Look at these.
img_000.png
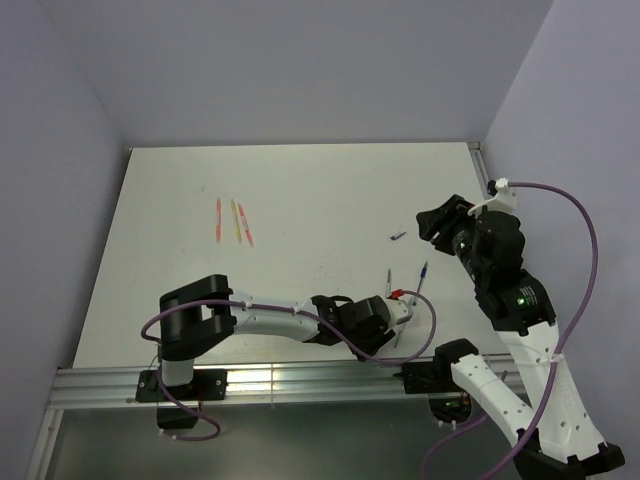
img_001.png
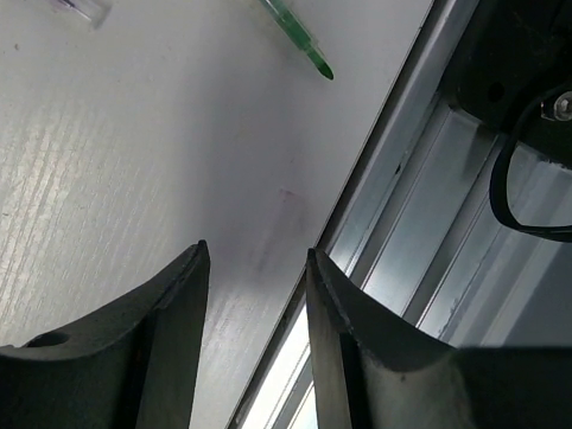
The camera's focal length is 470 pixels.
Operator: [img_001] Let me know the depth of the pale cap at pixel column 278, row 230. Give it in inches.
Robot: 6.4 inches.
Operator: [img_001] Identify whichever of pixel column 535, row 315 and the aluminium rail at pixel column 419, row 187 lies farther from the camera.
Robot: Pixel column 535, row 315.
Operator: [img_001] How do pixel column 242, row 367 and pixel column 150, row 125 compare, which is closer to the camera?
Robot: Pixel column 150, row 125.
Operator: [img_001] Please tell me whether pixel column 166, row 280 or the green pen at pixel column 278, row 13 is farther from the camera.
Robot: The green pen at pixel column 278, row 13.
